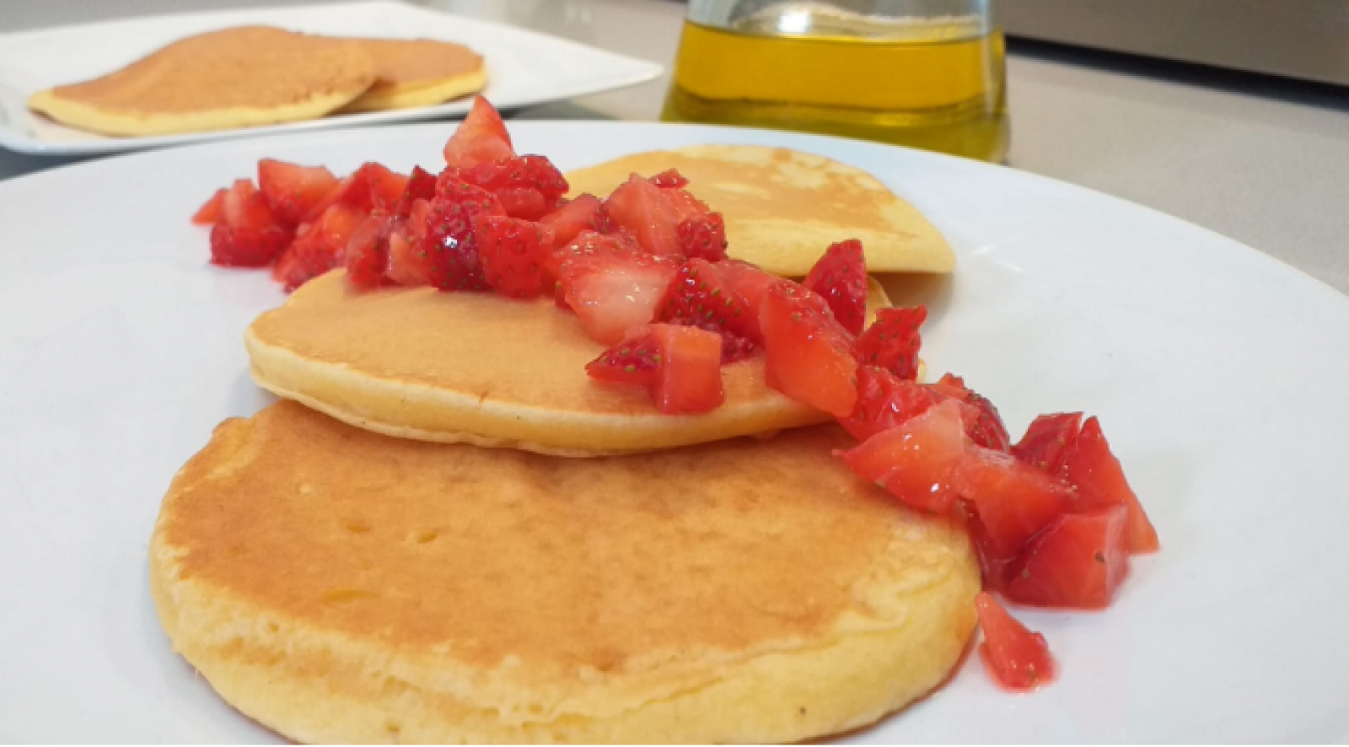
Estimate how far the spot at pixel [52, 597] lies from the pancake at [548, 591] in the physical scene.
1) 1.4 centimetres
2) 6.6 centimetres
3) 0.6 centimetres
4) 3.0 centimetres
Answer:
2) 6.6 centimetres
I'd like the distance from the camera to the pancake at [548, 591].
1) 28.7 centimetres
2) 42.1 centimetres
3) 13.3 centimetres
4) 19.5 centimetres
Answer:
4) 19.5 centimetres
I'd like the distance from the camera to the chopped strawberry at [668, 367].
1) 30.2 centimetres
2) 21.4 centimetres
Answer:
2) 21.4 centimetres
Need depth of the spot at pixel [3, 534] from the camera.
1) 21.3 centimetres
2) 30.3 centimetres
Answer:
1) 21.3 centimetres
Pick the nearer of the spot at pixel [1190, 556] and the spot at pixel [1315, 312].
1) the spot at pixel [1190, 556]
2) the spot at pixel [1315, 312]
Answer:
1) the spot at pixel [1190, 556]
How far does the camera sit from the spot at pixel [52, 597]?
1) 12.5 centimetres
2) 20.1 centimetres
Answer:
2) 20.1 centimetres
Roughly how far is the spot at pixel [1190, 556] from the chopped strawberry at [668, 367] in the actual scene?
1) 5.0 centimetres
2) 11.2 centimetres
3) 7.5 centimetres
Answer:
3) 7.5 centimetres
